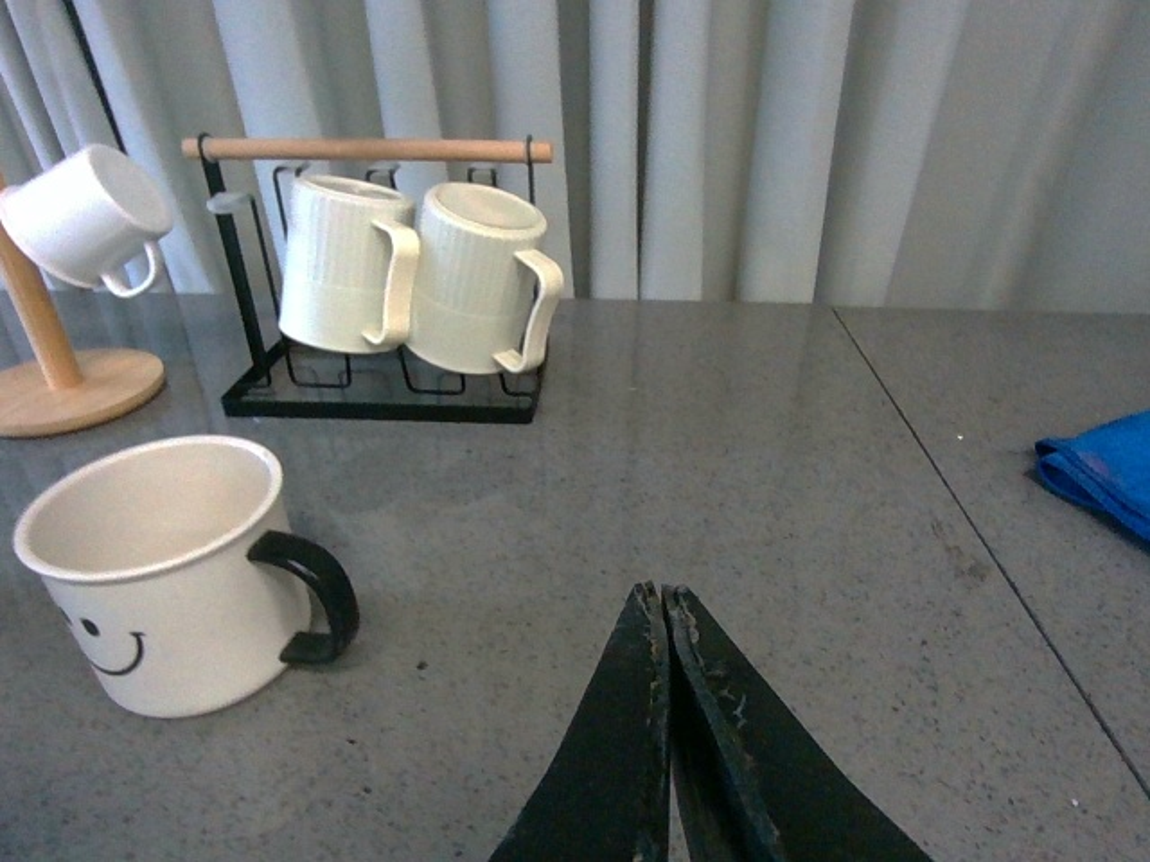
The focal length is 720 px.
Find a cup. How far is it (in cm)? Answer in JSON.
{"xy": [159, 575], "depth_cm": 25.2}
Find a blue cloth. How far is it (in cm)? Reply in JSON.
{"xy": [1100, 471], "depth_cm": 41.5}
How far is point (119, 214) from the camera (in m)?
0.467
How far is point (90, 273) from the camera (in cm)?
49.2
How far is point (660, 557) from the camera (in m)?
0.390
